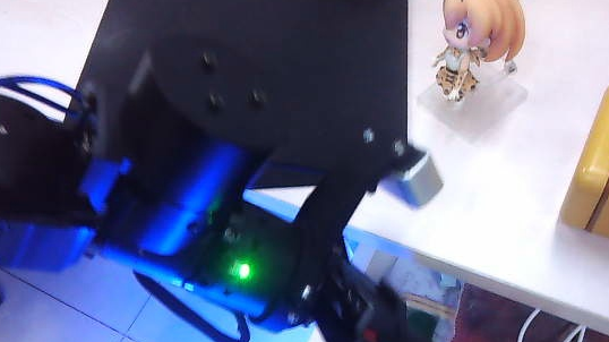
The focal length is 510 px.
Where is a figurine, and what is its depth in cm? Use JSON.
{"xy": [483, 11], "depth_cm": 32.2}
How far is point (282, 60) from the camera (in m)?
0.46
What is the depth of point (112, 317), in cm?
124.6
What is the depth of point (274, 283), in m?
0.26
